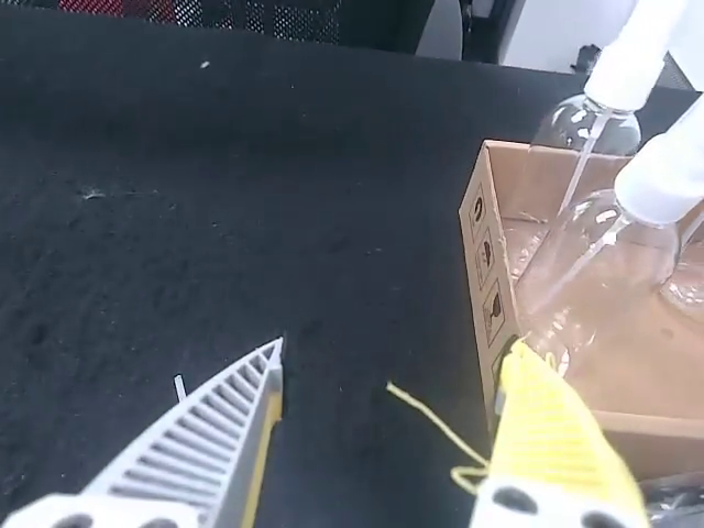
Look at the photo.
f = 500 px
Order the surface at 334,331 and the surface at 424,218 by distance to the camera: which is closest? the surface at 334,331
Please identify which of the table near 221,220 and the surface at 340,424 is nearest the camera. the surface at 340,424
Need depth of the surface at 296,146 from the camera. about 32.1 centimetres
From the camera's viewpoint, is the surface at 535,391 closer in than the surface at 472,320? yes
